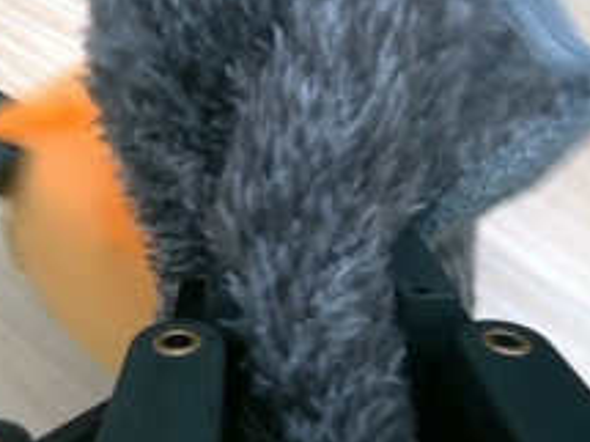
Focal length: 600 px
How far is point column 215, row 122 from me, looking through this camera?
about 84 millimeters
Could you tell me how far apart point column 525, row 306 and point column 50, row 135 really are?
about 211 millimeters
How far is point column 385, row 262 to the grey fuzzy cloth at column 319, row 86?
about 25 millimeters
